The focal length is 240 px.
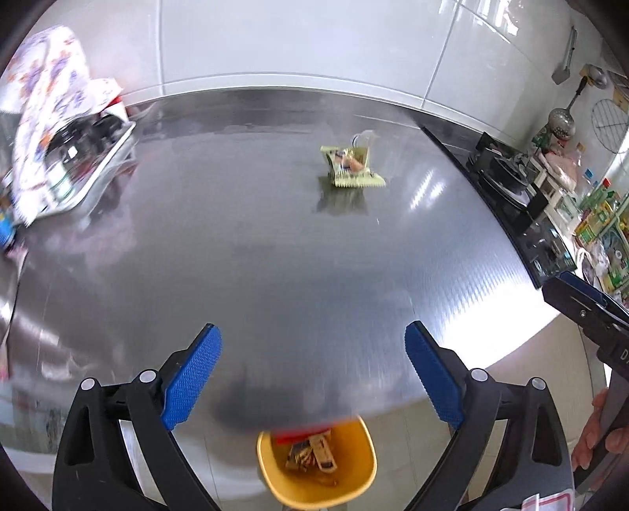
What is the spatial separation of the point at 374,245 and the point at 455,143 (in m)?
0.520

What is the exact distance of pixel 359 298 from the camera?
0.692 feet

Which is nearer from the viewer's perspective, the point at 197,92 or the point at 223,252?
the point at 223,252

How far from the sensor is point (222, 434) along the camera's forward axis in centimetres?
12.9

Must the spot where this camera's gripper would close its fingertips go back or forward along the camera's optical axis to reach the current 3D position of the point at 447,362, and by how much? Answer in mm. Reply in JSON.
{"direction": "back", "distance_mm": 57}

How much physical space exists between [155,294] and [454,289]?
30.1cm

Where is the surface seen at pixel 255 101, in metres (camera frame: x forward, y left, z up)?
(0.405, 0.116, 0.318)

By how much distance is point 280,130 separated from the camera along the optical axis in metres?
0.375

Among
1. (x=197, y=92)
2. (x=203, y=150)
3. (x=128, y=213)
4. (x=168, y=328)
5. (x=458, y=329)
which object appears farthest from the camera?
(x=197, y=92)

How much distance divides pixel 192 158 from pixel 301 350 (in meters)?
0.302

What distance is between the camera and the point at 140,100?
1.067 ft

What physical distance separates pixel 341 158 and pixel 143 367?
289 mm

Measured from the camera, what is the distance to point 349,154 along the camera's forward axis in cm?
26.6

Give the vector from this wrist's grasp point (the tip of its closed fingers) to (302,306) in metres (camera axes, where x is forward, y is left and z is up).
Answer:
(0.068, 0.009, -0.005)

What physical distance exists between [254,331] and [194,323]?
0.169ft

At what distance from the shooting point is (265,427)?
138 mm

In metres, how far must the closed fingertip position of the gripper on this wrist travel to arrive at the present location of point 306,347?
0.060

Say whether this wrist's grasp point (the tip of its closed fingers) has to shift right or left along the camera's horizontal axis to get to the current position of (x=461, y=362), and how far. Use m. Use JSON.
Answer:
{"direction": "right", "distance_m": 0.056}

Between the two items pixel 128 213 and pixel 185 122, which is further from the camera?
pixel 185 122

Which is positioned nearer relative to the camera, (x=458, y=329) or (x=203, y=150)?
(x=458, y=329)

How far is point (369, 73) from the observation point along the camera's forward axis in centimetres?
39.3

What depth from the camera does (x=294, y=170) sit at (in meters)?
0.306

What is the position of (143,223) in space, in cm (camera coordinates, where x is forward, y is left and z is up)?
(22.2, 19.1, 3.9)

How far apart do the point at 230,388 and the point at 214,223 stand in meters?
0.163

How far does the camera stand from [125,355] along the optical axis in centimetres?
14.4

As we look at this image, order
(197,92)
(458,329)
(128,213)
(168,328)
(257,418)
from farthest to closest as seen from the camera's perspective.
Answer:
(197,92), (128,213), (458,329), (168,328), (257,418)

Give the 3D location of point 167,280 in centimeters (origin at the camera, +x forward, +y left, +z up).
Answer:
(19.0, 13.3, -2.1)
